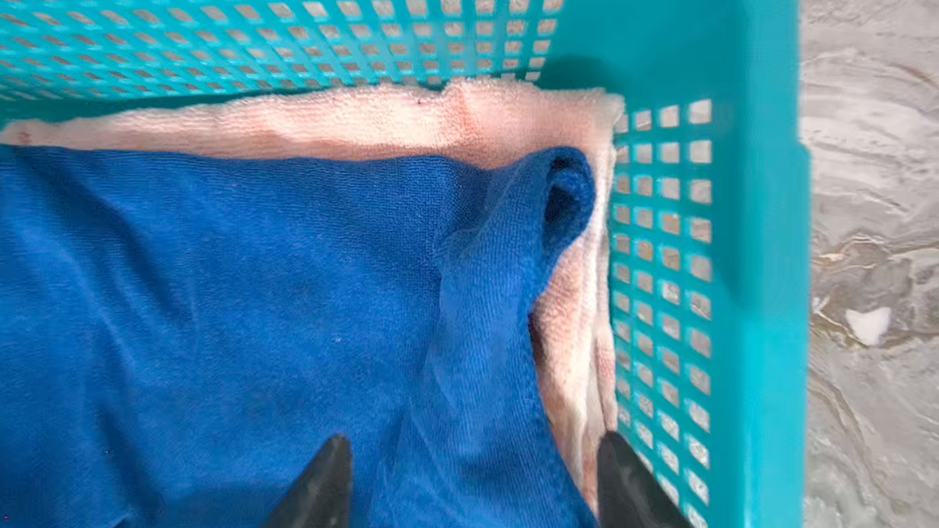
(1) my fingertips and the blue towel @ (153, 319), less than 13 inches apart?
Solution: Yes.
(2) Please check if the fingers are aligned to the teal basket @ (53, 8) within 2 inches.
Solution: No.
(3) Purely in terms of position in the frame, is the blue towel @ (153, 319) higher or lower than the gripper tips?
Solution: Higher.
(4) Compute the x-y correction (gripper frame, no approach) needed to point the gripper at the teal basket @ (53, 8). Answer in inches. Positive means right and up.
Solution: [-5, 3]
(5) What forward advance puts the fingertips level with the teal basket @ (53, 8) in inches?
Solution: 3
